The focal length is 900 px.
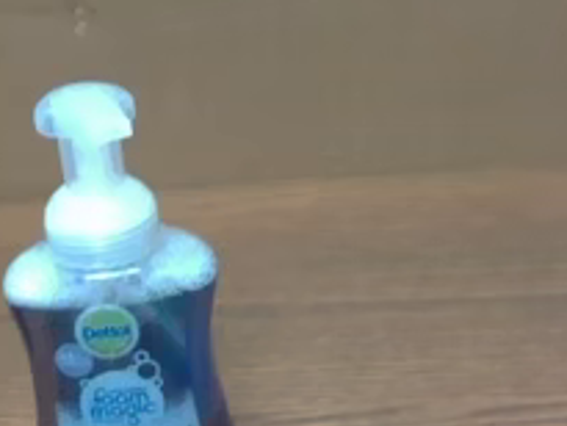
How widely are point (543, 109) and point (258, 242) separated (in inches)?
7.98

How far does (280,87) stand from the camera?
0.590m

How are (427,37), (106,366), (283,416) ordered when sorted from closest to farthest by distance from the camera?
1. (106,366)
2. (283,416)
3. (427,37)

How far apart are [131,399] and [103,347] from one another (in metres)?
0.027

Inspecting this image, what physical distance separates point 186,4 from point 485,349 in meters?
0.276

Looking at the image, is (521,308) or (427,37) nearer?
(521,308)

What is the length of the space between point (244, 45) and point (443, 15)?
4.84 inches

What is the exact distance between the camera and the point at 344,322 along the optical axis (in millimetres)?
473

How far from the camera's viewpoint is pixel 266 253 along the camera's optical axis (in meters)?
0.541

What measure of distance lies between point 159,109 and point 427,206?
0.183 metres

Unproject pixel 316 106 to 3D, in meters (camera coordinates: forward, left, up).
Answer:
(0.597, -0.019, 0.069)

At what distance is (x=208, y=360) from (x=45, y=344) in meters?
0.064

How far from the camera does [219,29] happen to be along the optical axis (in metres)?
0.571

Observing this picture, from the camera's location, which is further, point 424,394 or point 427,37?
point 427,37

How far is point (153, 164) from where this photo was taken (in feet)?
2.004

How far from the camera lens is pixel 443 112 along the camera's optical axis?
602 millimetres

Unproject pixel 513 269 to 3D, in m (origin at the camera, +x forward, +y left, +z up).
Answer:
(0.513, -0.121, -0.031)

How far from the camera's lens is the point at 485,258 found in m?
0.523

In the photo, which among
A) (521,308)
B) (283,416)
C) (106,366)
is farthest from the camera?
(521,308)

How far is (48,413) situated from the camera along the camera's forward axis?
0.349m

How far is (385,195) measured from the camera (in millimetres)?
604

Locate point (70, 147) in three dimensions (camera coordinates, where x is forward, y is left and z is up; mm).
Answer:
(301, 73, 22)

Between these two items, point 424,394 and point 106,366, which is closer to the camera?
point 106,366
